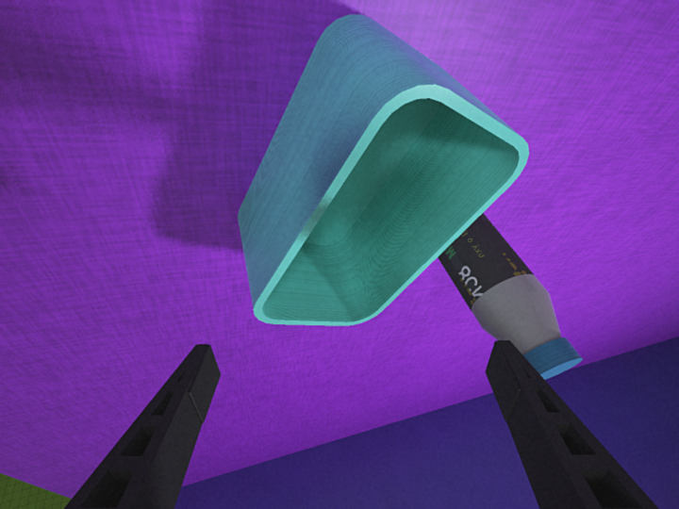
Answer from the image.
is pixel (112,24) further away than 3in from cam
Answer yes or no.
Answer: Yes.
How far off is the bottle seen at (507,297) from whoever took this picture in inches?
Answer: 8.1in.
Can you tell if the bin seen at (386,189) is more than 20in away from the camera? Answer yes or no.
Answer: No.
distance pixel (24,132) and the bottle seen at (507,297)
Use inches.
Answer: 10.0in.
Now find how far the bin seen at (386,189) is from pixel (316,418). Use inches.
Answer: 20.9in.
